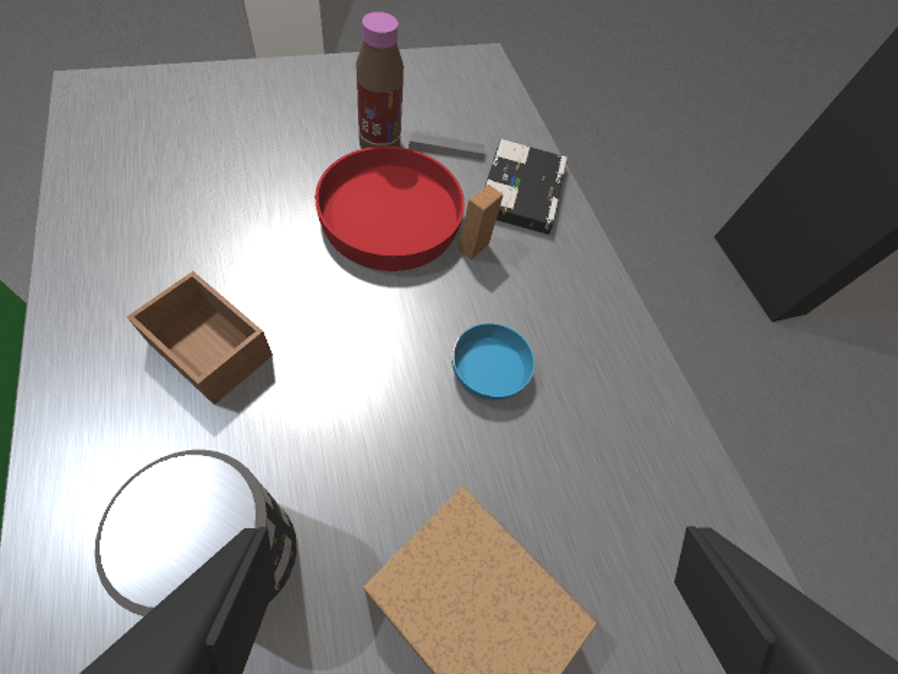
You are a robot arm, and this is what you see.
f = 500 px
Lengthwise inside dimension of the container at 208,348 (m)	0.071 m
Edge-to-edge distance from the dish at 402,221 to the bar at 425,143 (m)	0.033 m
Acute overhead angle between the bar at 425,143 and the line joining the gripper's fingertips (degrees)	7°
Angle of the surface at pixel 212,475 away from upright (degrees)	90°
